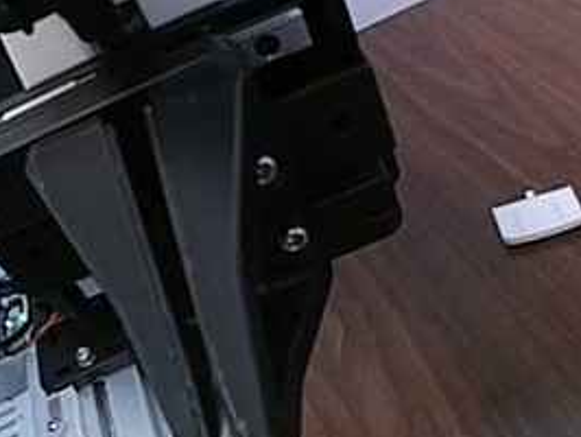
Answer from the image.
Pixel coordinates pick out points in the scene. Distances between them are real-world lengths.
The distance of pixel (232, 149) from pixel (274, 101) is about 37 millimetres.
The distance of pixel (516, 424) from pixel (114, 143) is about 251 millimetres.
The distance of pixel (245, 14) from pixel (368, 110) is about 37 millimetres.
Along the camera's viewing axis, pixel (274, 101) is 166 millimetres out.
